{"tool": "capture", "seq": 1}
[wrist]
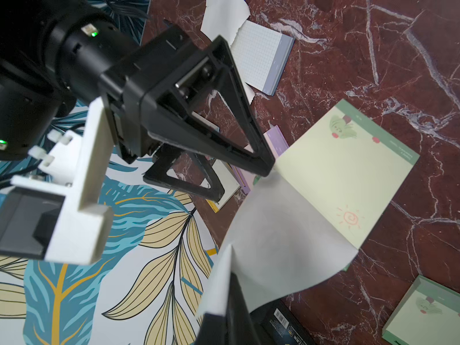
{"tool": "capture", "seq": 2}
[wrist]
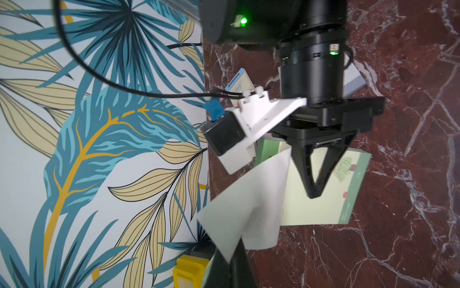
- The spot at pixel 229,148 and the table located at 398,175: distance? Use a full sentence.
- The distance from the spot at pixel 229,148 to the table located at 398,175 is 0.353 metres.
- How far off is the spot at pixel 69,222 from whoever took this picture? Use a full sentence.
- The estimated depth of the spot at pixel 69,222 from the camera is 0.408 metres.
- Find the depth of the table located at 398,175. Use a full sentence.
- The camera depth at the table located at 398,175 is 0.297 metres.
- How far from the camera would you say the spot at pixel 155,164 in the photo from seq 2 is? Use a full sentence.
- Seen from the camera, the spot at pixel 155,164 in the photo from seq 2 lies at a depth of 0.559 metres.
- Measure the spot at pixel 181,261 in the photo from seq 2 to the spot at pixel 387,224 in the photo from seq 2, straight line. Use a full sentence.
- Measured in 3D, the distance from the spot at pixel 181,261 in the photo from seq 2 to the spot at pixel 387,224 in the photo from seq 2 is 0.554 metres.
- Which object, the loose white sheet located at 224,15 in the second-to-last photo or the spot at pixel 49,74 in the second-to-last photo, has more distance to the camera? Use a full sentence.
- Comparing how far the loose white sheet located at 224,15 in the second-to-last photo and the spot at pixel 49,74 in the second-to-last photo are from the camera, the farther is the loose white sheet located at 224,15 in the second-to-last photo.
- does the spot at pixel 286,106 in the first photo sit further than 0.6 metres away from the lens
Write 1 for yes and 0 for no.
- 0
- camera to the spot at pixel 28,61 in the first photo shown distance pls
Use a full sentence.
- Measured from the camera, the spot at pixel 28,61 in the first photo shown is 0.131 metres away.
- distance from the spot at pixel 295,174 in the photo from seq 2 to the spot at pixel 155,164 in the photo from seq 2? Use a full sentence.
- Taking depth into account, the spot at pixel 295,174 in the photo from seq 2 and the spot at pixel 155,164 in the photo from seq 2 are 0.507 metres apart.
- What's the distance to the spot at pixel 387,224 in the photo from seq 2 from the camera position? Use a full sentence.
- The picture puts the spot at pixel 387,224 in the photo from seq 2 at a depth of 0.307 metres.
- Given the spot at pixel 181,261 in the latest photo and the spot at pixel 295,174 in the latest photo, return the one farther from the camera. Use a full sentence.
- Looking at the spot at pixel 181,261 in the latest photo and the spot at pixel 295,174 in the latest photo, the one further back is the spot at pixel 181,261 in the latest photo.
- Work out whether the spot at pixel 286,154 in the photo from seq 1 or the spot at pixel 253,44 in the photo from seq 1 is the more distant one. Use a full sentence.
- Of the pair the spot at pixel 286,154 in the photo from seq 1 and the spot at pixel 253,44 in the photo from seq 1, the one farther out is the spot at pixel 253,44 in the photo from seq 1.
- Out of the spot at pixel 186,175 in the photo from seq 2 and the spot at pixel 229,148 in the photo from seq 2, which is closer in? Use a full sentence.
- Comparing the spot at pixel 186,175 in the photo from seq 2 and the spot at pixel 229,148 in the photo from seq 2, the smaller distance from the camera belongs to the spot at pixel 229,148 in the photo from seq 2.
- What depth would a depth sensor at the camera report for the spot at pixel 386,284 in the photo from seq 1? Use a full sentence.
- Along the camera's viewing axis, the spot at pixel 386,284 in the photo from seq 1 is 0.354 metres out.
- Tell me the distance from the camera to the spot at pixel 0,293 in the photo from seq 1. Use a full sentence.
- From the lens, the spot at pixel 0,293 in the photo from seq 1 is about 0.389 metres away.
